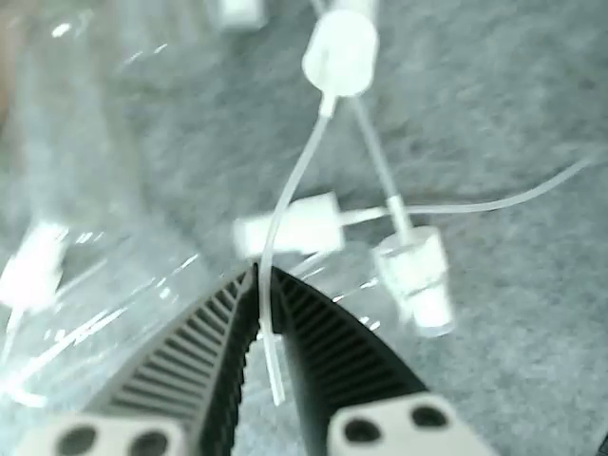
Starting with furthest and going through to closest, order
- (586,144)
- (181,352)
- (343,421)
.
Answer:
1. (586,144)
2. (181,352)
3. (343,421)

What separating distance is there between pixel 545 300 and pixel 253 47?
6.52 inches

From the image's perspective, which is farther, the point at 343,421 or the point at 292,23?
the point at 292,23

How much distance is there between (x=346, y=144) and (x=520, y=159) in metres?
0.071

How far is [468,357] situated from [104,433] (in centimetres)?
16.9

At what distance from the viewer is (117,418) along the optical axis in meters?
0.075

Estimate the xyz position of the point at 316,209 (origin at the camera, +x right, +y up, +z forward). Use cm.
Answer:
(0.6, 0.9, 17.8)

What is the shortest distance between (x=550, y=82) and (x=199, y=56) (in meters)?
0.142

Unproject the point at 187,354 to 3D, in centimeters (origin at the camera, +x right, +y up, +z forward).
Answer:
(-2.5, -2.7, 9.4)

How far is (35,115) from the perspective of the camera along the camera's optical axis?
200 mm

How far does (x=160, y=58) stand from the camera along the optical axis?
0.187m

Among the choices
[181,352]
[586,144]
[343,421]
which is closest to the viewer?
[343,421]

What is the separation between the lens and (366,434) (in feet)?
0.241

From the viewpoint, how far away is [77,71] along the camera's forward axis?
193 millimetres

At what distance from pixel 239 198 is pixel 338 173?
0.152 feet

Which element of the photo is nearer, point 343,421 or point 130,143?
point 343,421

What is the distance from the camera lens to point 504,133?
174 millimetres

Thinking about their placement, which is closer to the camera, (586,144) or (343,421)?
(343,421)

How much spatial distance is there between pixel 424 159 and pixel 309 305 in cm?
9.6

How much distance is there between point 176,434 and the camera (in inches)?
2.78

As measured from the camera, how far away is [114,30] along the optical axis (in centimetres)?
18.7

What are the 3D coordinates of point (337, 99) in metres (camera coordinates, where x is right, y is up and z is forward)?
(0.015, 0.056, 0.180)

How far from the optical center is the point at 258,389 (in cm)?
21.5
